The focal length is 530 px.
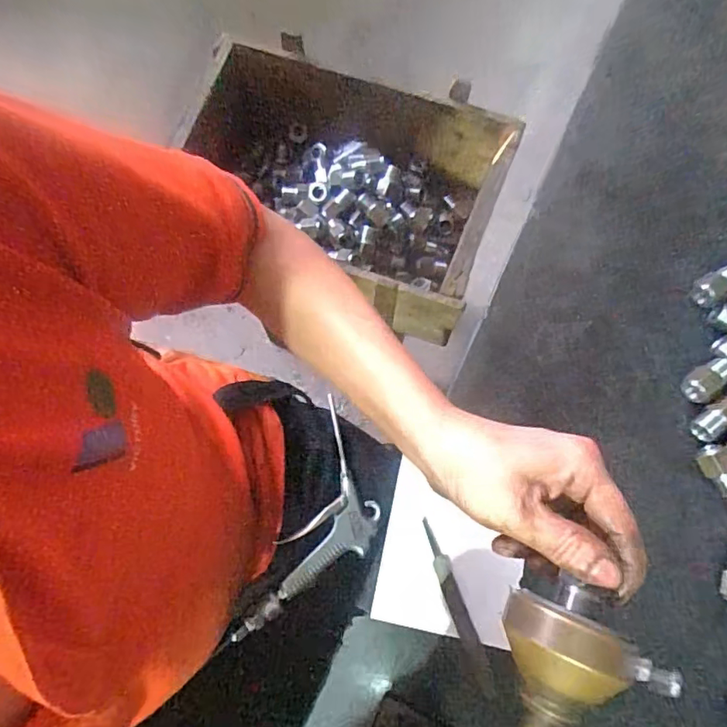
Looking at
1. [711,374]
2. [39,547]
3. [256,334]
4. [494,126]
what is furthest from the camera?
[256,334]

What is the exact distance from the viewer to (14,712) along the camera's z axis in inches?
7.48

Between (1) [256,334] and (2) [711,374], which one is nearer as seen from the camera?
(2) [711,374]

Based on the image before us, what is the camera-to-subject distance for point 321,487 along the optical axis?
0.550 m

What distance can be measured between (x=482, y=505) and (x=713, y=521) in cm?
28.1

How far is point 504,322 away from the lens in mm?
471

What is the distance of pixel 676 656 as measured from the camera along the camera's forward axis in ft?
1.332

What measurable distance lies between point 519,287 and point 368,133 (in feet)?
1.076

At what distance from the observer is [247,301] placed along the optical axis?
334 mm

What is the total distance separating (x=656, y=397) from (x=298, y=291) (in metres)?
0.321

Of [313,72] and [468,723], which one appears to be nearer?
[468,723]

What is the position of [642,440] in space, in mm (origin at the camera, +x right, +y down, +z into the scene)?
(233, 64, 441)

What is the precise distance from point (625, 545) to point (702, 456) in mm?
229

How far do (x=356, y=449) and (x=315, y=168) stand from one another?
35.6 cm

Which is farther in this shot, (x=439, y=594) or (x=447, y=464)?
(x=439, y=594)

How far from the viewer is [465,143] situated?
0.646 metres

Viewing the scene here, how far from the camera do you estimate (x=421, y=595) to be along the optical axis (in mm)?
416

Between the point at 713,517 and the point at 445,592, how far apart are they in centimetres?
22.3

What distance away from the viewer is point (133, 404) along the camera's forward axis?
9.92 inches

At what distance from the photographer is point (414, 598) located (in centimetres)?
41.6

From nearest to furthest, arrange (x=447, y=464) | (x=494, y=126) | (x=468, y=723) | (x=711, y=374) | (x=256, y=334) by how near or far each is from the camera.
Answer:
(x=447, y=464) < (x=468, y=723) < (x=711, y=374) < (x=494, y=126) < (x=256, y=334)

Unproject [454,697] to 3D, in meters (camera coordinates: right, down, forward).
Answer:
(0.069, 0.252, 0.399)

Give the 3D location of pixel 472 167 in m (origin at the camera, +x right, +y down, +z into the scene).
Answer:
(0.139, -0.250, 0.674)
